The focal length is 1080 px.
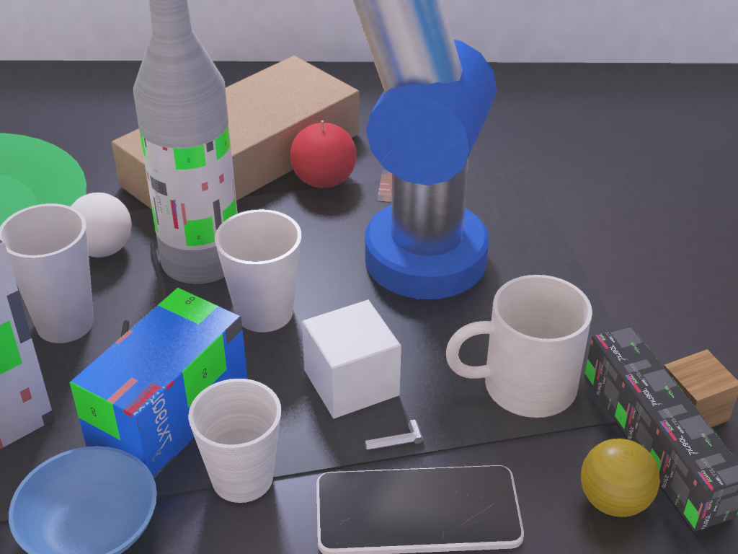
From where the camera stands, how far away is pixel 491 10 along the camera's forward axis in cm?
126.2

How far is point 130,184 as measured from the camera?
3.581ft

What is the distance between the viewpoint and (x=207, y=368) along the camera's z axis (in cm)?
84.0

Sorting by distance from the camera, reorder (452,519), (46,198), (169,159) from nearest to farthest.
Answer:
(452,519), (169,159), (46,198)

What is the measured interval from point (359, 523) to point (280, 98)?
510 millimetres

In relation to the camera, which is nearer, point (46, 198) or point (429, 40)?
point (429, 40)

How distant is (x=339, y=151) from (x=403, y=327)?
21.3 cm

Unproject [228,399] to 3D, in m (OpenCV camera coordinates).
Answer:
(-0.105, 0.091, 0.812)

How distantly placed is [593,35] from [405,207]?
46.5 centimetres

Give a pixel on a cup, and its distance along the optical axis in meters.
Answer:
[262,280], 0.901 meters

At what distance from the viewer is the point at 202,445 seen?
0.768m

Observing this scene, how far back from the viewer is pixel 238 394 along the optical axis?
0.811 metres

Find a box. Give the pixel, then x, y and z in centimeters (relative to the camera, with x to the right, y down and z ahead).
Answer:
(158,378), at (-15.6, 7.5, 80.4)

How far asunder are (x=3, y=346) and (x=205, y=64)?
275 mm

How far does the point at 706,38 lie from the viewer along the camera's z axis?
1.286 m

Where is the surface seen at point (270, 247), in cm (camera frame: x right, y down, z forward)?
(-8.7, -2.6, 95.7)

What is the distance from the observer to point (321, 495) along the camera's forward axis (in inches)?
31.94

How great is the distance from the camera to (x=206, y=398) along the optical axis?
2.620 feet

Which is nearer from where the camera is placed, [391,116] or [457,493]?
[457,493]
